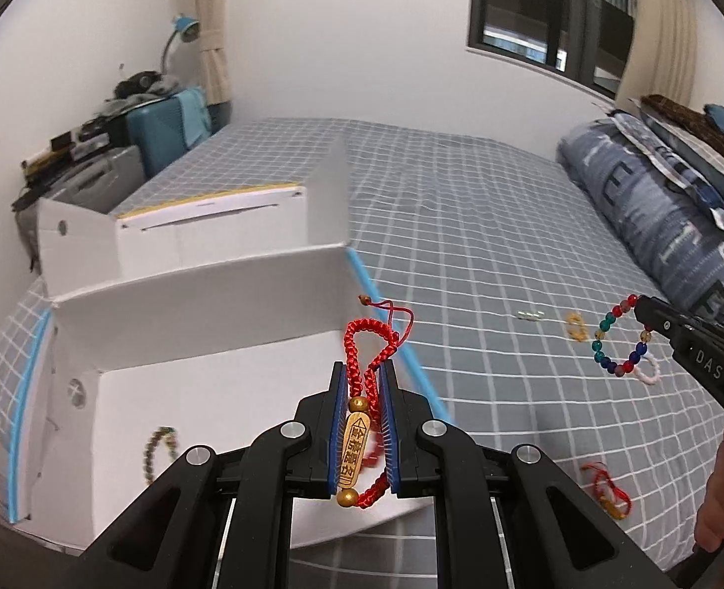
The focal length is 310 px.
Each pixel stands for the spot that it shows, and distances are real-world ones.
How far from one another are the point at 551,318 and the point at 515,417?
0.662ft

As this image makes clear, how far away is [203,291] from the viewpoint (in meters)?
0.264

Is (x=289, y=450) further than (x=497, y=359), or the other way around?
(x=497, y=359)

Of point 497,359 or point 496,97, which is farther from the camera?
point 496,97

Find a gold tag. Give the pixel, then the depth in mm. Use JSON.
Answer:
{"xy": [357, 441], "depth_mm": 96}

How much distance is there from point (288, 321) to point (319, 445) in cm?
26.8

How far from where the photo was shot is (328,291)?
0.320m

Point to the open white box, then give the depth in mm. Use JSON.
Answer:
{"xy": [204, 371], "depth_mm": 302}

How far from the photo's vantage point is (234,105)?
1.076 meters

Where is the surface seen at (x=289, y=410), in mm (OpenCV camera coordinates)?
(-72, 114, 282)

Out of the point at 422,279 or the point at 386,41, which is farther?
the point at 386,41

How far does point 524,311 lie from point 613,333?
19.1 centimetres

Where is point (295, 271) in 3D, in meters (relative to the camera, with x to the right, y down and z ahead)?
(-0.064, -0.022, 0.290)

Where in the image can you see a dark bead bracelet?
(157, 453)

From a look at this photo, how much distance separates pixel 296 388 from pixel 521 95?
1.259 m

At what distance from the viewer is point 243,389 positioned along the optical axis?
0.293 metres

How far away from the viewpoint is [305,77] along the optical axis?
0.982m

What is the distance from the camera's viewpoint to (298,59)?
93.1cm

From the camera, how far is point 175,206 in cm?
42.1

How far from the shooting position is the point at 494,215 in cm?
68.6
